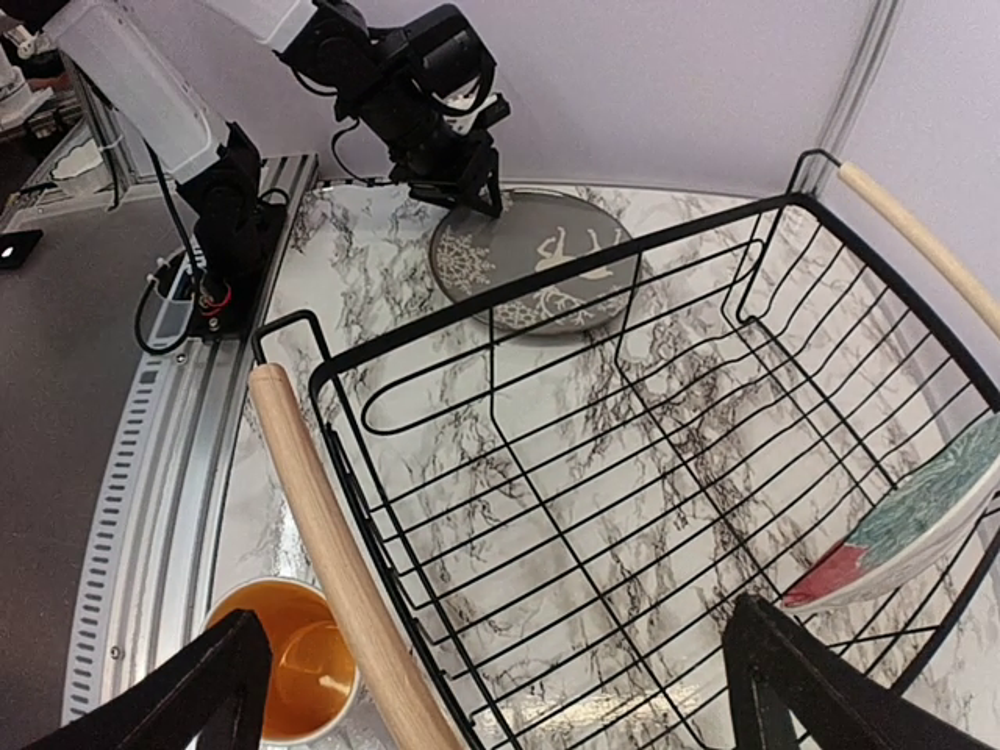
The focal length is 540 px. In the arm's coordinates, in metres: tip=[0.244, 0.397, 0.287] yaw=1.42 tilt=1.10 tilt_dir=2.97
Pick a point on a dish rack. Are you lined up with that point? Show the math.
Dish rack: pixel (567, 503)
Going straight down, the gripper lands at: (469, 695)
Offset right in the image: about 0.072 m
Offset up in the image: about 0.143 m
Image right, in the arm's axes = (cos(yaw), sin(yaw)) = (cos(1.42), sin(1.42)) = (0.150, 0.989)
Image up, in the arm's axes = (-sin(yaw), cos(yaw)) = (-0.989, 0.150)
Move = offset right * image right + offset up * image up = 0.072 * (0.150, 0.989) + 0.143 * (-0.989, 0.150) = (-0.131, 0.093) m
New position = tip + move = (0.244, 0.397) + (-0.131, 0.093) = (0.113, 0.490) m
Distance to move = sqrt((-0.131)^2 + 0.093^2) = 0.161 m
Lined up (within 0.02 m)? 0.161 >= 0.02, so no
